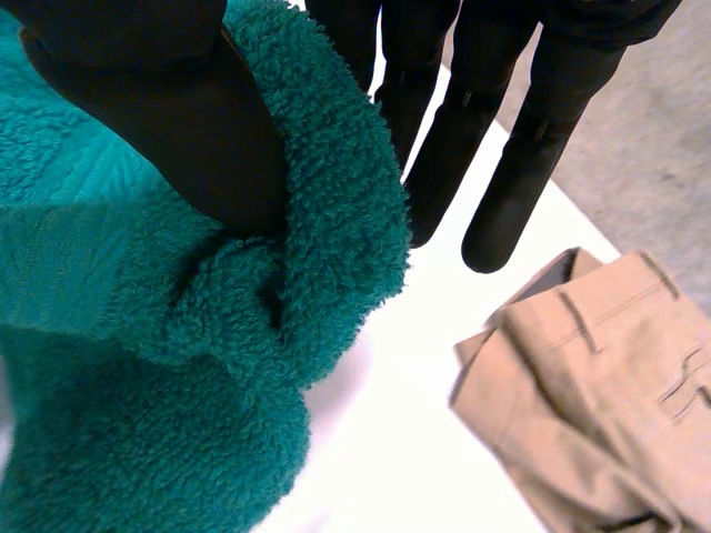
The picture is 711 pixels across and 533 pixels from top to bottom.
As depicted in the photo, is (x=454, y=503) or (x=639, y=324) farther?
(x=639, y=324)

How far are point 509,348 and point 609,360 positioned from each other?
0.226 ft

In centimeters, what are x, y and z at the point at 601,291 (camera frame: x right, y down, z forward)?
(20.2, 2.3, 35.1)

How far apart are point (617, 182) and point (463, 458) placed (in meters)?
0.493

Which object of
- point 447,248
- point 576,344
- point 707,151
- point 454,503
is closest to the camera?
point 454,503

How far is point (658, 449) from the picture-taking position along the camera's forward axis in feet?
0.880

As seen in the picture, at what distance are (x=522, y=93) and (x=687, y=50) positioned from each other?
0.612 ft

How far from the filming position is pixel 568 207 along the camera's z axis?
2.017 ft

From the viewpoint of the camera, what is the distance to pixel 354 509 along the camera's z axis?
8.85 inches

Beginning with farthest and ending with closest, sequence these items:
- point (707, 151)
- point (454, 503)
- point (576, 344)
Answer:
1. point (707, 151)
2. point (576, 344)
3. point (454, 503)

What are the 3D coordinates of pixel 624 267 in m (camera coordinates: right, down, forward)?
(0.237, 0.004, 0.377)

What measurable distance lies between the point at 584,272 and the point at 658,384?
0.120 m

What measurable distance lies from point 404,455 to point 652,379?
0.191 meters

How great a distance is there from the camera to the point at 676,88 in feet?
1.703

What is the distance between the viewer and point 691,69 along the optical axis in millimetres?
506

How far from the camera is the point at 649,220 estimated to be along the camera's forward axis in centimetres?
58.6

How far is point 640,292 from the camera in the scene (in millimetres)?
363

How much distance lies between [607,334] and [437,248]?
0.144 metres

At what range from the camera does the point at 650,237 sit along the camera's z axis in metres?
0.593

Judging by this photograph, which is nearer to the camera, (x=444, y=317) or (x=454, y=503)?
(x=454, y=503)

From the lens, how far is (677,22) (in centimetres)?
49.8

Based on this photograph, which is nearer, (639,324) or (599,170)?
(639,324)

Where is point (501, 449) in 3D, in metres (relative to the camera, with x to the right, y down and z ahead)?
(0.092, 0.114, 0.267)
